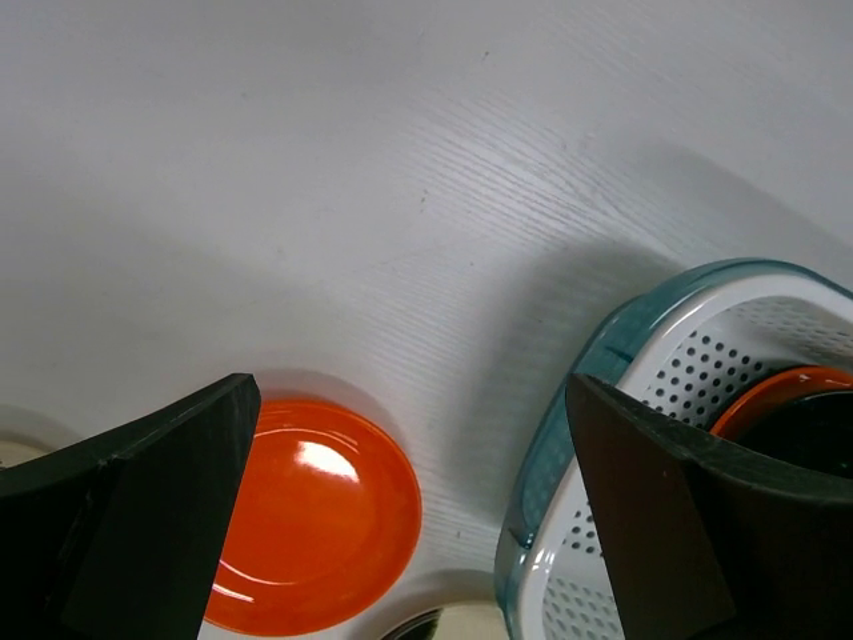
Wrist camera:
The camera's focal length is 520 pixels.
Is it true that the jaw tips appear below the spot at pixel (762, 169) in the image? yes
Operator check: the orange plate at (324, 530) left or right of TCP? left
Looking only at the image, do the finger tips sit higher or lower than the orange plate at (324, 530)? higher
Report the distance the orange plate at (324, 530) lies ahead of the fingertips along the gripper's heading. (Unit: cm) 2.1 centimeters
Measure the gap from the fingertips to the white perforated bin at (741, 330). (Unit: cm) 27.1 centimeters
